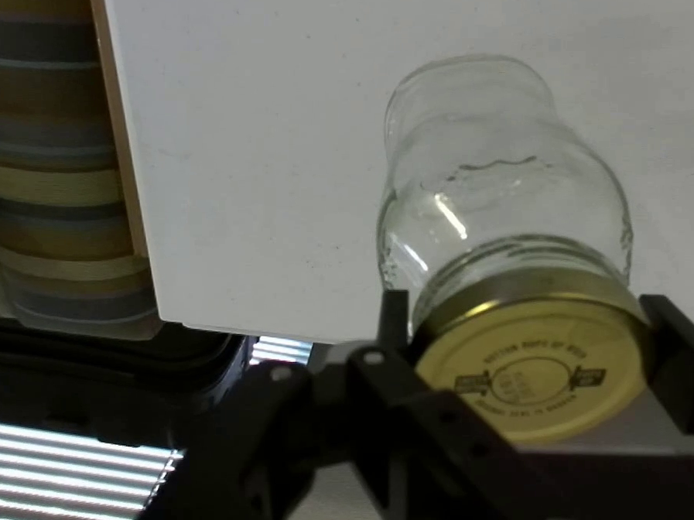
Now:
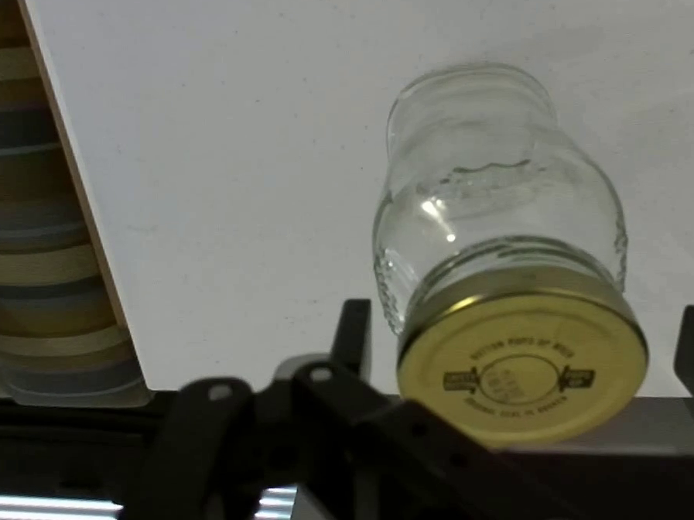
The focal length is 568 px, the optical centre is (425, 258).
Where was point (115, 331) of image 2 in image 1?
[130, 261]
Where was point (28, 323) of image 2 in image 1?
[43, 243]
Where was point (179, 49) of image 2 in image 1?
out of view
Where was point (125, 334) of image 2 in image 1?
[143, 264]
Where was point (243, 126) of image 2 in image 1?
[290, 60]
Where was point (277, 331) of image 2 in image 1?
[296, 273]
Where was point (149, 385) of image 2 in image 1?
[161, 317]
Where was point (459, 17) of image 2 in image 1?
out of view
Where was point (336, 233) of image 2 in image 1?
[368, 179]
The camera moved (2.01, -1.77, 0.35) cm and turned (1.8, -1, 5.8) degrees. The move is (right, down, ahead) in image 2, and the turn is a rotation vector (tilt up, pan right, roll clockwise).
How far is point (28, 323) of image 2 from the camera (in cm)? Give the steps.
Same point in image 1: (43, 243)
Lens distortion: small
Corrected for the turn = (43, 243) rotated by (-1.8, 1, -5.8) degrees = (58, 299)
Disparity in x = 58 - 28 = 30 px
Pixels from centre = 58 - 425 = -367 px
Depth = (focal length * move right - pixels from centre * move ahead) / disparity = (568 * 2.01 - (-367) * 0.35) / 30 = (1141.68 - (-128.45)) / 30 = 1270.13 / 30 = 42.3 cm
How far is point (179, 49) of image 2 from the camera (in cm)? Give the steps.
Same point in image 1: out of view, so can't triangulate
Estimated depth: about 27.3 cm
